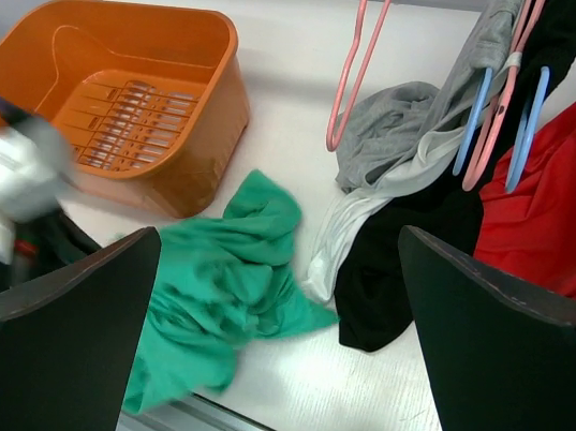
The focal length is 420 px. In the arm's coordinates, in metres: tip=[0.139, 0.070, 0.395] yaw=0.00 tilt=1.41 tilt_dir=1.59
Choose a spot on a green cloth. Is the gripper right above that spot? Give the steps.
Green cloth: at (192, 340)
Where the gripper would land: (338, 370)
Offset right in the image ≈ -0.109 m
Offset up in the image ≈ 0.004 m
Image right, in the arm's axes = (cos(yaw), sin(yaw)) = (cos(0.00), sin(0.00)) = (1.000, 0.000)
Image up, in the arm's axes = (-sin(yaw), cos(yaw)) = (0.000, 1.000)
Move = offset right * image right + offset up * image up = -0.109 * (1.000, 0.000) + 0.004 * (0.000, 1.000) = (-0.109, 0.004) m
Goal = tip + move = (0.139, 0.070) + (-0.109, 0.004) = (0.030, 0.074) m
Length of the move = sqrt((-0.109)^2 + 0.004^2) = 0.109 m
Lined up (within 0.02 m)? 0.109 >= 0.02, so no
